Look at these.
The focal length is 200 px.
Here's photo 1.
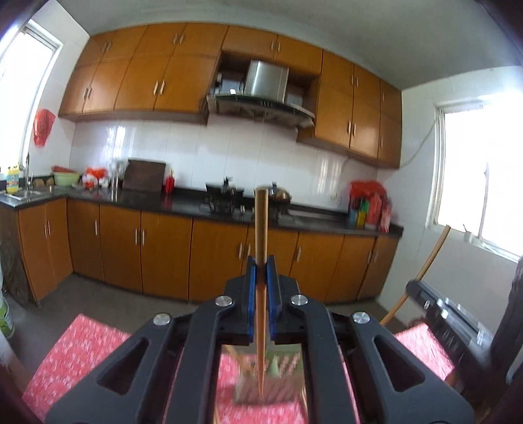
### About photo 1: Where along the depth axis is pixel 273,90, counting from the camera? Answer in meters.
about 1.46 m

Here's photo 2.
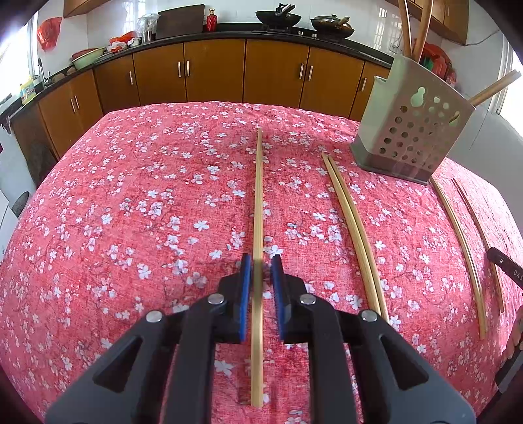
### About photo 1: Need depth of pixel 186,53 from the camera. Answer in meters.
about 1.19 m

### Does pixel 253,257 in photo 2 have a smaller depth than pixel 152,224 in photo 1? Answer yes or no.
yes

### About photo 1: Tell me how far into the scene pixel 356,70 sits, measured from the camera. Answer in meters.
about 1.47 m

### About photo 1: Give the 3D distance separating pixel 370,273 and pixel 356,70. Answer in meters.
about 2.03 m

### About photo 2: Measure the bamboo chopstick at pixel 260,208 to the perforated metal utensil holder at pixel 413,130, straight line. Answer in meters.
about 0.19 m

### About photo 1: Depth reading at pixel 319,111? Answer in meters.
about 1.50 m

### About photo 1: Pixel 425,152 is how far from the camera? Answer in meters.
about 1.41 m

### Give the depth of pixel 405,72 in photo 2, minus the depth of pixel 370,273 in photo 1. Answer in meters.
-1.56 m

